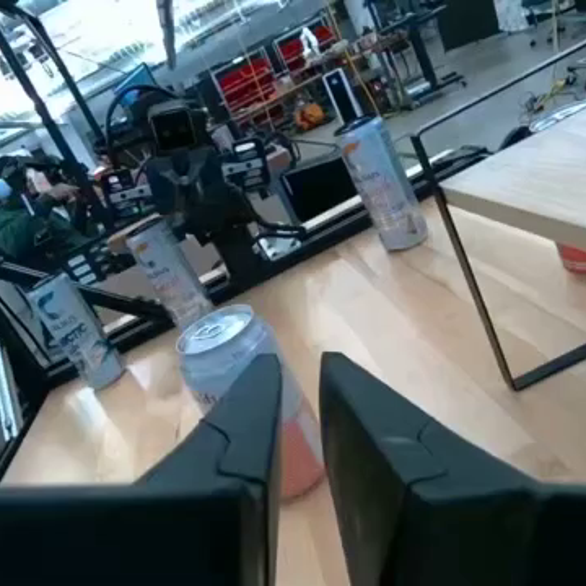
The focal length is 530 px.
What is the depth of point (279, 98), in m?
4.108
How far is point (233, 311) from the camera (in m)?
0.341
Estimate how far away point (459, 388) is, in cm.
36.2
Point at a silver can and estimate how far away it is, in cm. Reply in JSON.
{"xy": [173, 277], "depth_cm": 66.3}
